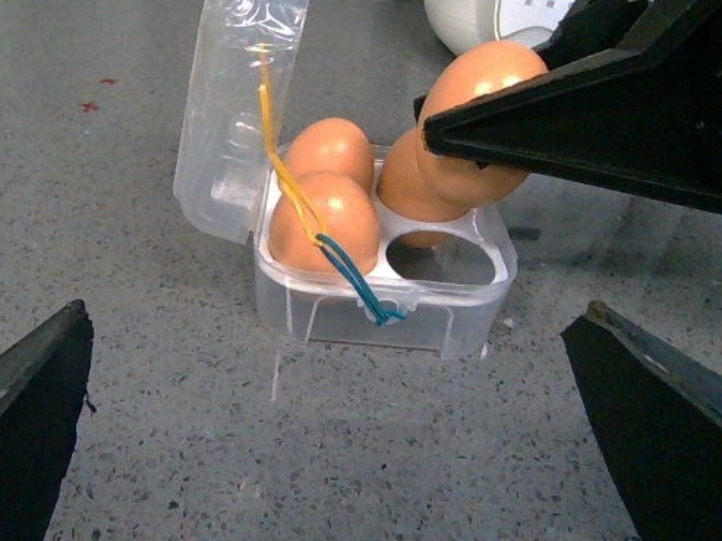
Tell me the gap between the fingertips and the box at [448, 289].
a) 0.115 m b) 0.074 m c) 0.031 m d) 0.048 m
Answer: a)
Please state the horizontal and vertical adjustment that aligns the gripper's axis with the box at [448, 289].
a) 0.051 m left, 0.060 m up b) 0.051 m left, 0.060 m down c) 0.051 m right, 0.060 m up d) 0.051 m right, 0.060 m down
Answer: d)
